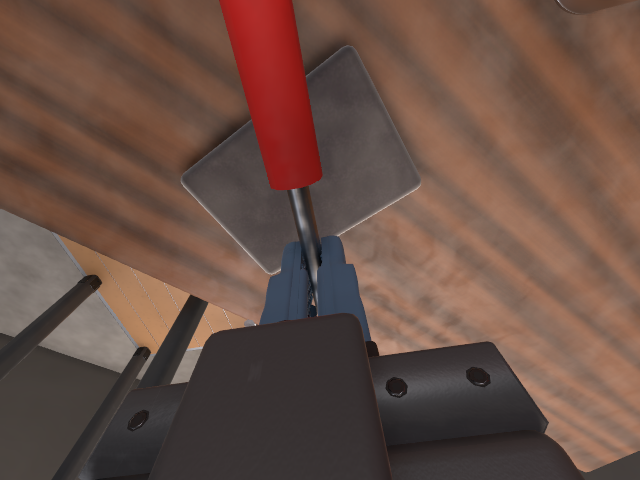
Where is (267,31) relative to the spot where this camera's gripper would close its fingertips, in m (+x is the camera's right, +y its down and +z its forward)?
(-0.014, -0.077, -0.069)

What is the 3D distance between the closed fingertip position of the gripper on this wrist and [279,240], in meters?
0.121

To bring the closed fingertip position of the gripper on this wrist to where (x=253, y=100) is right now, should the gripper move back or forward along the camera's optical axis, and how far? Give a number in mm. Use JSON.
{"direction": "back", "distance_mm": 58}

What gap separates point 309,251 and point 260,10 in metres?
0.092

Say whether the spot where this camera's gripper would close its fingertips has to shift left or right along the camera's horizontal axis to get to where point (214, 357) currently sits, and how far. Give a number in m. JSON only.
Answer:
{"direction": "left", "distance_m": 0.017}

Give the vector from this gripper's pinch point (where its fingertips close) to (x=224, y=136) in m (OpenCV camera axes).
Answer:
(-0.080, -0.100, 0.082)

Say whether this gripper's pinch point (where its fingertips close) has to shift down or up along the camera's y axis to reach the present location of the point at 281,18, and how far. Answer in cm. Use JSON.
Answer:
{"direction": "up", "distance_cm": 8.2}

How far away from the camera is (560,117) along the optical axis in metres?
0.239

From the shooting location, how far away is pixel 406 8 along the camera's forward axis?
0.201 meters

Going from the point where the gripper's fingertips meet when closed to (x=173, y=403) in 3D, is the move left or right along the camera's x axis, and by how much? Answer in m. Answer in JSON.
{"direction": "left", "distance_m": 0.034}

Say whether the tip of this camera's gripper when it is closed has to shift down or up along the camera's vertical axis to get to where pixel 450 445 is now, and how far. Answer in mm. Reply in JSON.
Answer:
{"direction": "down", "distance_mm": 26}

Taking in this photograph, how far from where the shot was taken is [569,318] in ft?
1.170

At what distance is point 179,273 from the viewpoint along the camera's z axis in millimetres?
308

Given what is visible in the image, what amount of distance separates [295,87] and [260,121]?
0.057 ft

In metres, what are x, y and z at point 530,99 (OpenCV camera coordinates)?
(0.174, -0.116, 0.232)

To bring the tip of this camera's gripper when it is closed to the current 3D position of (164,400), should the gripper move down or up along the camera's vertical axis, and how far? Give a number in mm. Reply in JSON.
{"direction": "down", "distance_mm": 29}

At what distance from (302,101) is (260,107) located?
0.015 meters

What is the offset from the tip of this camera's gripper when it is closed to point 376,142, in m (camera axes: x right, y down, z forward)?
(0.049, -0.091, 0.072)

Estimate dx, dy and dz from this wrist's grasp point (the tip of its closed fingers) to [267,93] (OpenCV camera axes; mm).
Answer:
(-16, -62, -61)

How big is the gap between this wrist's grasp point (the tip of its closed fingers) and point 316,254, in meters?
0.020
